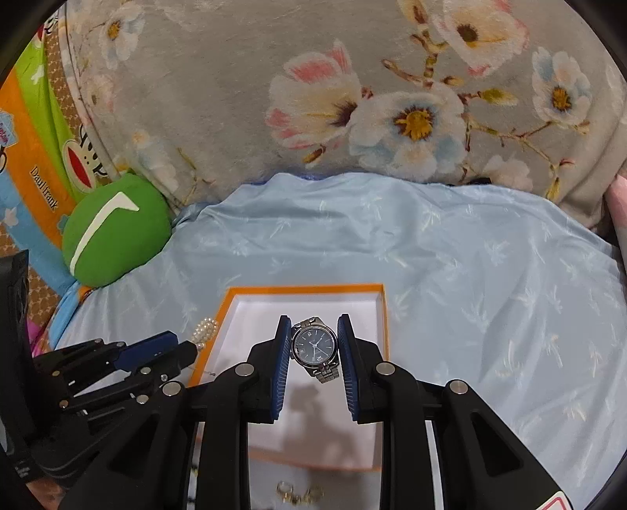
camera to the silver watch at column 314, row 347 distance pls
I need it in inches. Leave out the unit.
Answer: 4.4
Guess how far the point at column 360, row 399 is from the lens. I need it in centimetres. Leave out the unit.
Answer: 6.8
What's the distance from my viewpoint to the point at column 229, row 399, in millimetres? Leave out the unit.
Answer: 62
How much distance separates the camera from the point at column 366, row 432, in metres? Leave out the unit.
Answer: 0.185
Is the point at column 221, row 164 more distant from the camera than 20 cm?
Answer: Yes.
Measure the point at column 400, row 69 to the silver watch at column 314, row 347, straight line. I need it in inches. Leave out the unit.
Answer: 15.2
